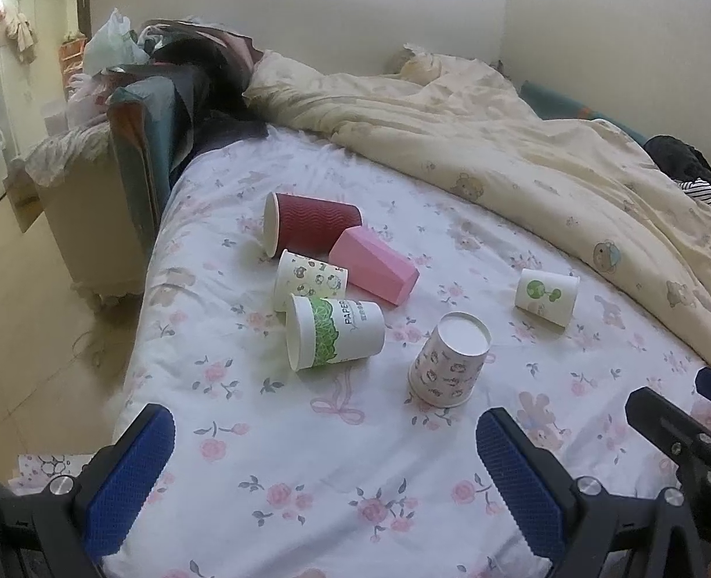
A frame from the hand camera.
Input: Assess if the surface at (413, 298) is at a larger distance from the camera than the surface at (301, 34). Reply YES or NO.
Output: NO.
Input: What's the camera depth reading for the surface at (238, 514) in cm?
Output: 20
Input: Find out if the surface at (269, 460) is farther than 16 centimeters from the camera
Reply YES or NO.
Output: YES.
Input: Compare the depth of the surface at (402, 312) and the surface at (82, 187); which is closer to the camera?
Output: surface at (402, 312)
